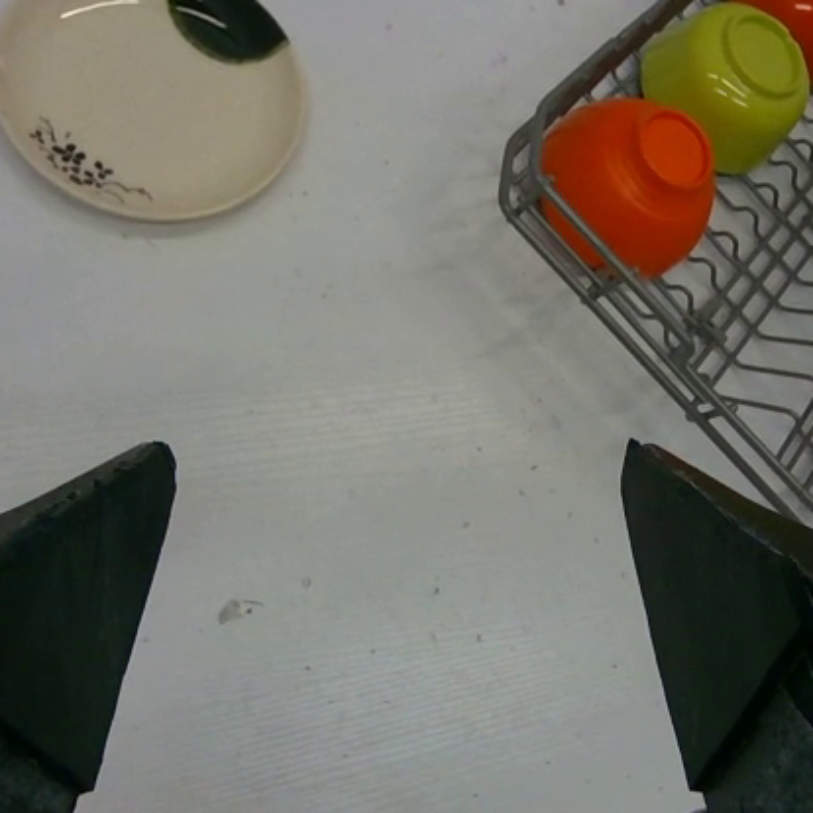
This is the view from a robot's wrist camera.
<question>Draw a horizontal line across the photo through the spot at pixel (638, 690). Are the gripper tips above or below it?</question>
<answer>above</answer>
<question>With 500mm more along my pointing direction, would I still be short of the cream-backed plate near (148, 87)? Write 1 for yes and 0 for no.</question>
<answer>0</answer>
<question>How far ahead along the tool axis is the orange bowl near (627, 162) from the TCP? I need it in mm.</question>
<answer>273mm</answer>
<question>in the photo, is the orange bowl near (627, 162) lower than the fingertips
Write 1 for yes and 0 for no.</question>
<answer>0</answer>
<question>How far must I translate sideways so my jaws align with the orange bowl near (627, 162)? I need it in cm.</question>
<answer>right by 11cm</answer>
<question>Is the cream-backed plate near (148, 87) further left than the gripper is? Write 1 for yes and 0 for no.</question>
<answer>1</answer>
